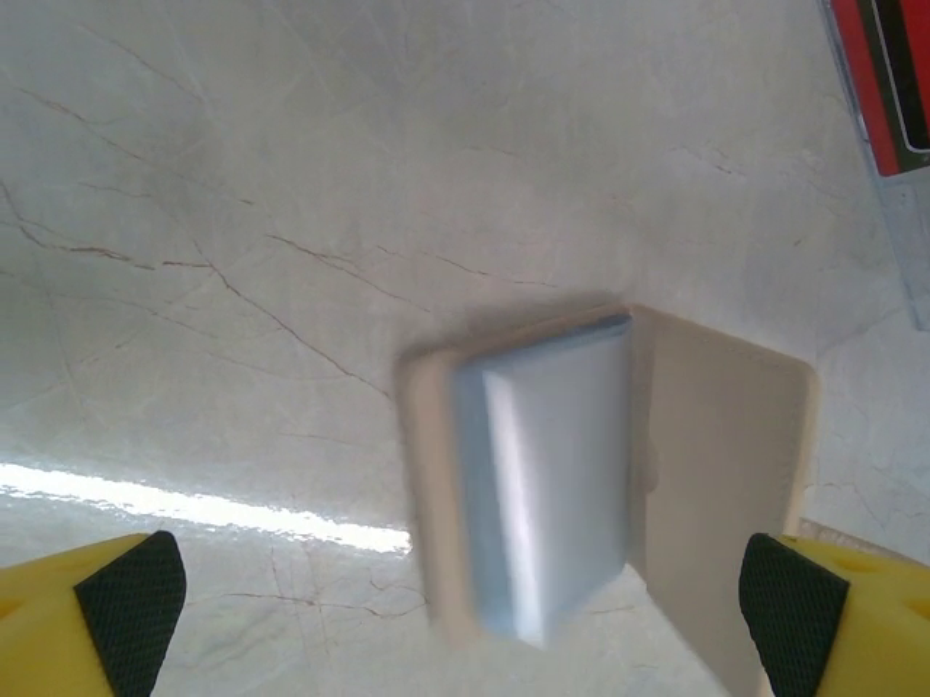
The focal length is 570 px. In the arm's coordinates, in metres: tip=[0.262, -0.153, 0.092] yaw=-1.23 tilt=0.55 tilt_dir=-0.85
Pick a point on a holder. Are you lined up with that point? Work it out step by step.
Holder: at (715, 465)
Where the gripper would land: (323, 417)
Offset right in the image: about 0.103 m
Offset up in the image: about -0.018 m
Image right, in the arm's axes = (cos(yaw), sin(yaw)) = (cos(-1.23), sin(-1.23)) = (0.334, -0.942)
Image up, in the arm's axes = (-sin(yaw), cos(yaw)) = (0.942, 0.334)
Move = offset right * image right + offset up * image up = 0.103 * (0.334, -0.942) + (-0.018) * (0.942, 0.334) = (0.017, -0.103) m
Goal = tip + move = (0.262, -0.153) + (0.017, -0.103) = (0.279, -0.256) m
Distance to move = sqrt(0.017^2 + (-0.103)^2) = 0.104 m
Lined up (within 0.02 m)? 0.104 >= 0.02, so no
